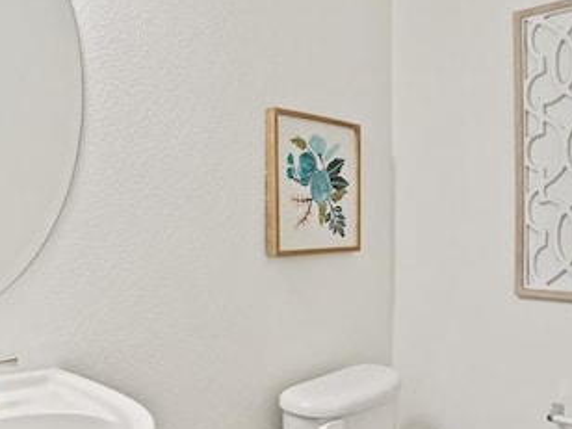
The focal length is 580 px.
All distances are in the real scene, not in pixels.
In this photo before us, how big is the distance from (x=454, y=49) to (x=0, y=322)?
164 cm

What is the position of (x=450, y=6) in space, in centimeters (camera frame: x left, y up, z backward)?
(-56, 70, -205)

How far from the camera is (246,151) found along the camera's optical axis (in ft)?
5.25

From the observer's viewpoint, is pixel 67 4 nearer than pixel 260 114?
Yes

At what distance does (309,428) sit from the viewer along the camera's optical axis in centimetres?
152

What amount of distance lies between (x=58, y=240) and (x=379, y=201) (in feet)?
3.94

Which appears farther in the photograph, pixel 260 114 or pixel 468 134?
pixel 468 134

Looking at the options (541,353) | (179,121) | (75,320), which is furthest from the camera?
(541,353)

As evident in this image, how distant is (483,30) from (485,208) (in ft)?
1.92

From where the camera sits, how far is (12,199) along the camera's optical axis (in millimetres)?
1147

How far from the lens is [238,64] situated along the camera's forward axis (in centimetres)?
160

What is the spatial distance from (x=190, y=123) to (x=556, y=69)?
44.3 inches

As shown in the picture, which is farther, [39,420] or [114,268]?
[114,268]

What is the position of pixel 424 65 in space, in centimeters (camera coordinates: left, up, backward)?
(-49, 52, -210)

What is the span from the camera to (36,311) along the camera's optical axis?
1151mm

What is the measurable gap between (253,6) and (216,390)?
1046 millimetres

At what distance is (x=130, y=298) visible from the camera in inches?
51.7

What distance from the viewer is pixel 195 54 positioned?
1488 mm

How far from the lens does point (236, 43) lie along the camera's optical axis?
1.60 m

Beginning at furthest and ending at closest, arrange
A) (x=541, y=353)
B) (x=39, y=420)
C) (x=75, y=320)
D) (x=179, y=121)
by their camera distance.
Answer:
(x=541, y=353) > (x=179, y=121) > (x=75, y=320) > (x=39, y=420)

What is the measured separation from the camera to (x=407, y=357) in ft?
6.83

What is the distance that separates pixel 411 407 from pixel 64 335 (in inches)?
52.9

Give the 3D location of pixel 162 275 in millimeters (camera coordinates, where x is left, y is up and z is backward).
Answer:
(294, -147, -1378)
